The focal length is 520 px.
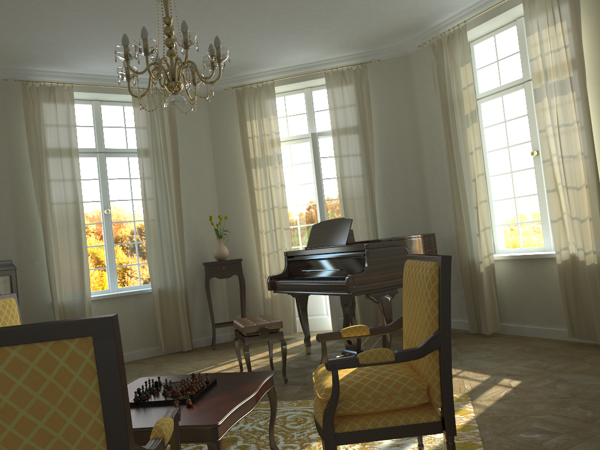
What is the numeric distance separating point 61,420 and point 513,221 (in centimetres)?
556

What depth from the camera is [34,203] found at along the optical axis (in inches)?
240

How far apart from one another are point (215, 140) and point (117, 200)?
156 centimetres

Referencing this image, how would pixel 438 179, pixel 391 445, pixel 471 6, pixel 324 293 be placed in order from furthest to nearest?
1. pixel 438 179
2. pixel 471 6
3. pixel 324 293
4. pixel 391 445

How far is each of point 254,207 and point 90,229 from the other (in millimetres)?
2131

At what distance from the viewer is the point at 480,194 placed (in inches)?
222

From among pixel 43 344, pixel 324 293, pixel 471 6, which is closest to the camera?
pixel 43 344

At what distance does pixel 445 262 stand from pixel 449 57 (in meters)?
4.29

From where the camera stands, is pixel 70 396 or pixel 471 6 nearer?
pixel 70 396

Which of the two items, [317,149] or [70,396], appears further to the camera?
[317,149]

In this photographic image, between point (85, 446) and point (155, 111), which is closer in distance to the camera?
point (85, 446)

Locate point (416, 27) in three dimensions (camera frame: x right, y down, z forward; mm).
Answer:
(1362, -2316, 6085)

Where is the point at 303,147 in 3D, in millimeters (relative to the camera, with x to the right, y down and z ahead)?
(45, -1087, 7330)

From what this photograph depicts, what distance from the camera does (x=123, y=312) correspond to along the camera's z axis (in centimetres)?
651

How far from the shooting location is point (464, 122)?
18.9ft

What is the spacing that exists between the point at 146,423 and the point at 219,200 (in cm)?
514

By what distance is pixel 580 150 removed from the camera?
4.66 meters

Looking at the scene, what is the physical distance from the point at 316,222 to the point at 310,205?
0.25m

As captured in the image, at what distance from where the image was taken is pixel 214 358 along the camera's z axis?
6101mm

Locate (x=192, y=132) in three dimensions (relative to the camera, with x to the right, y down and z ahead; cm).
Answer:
(-149, -128, 719)

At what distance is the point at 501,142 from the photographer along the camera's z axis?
5.95 meters

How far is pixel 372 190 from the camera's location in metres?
6.55

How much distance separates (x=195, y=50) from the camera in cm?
607
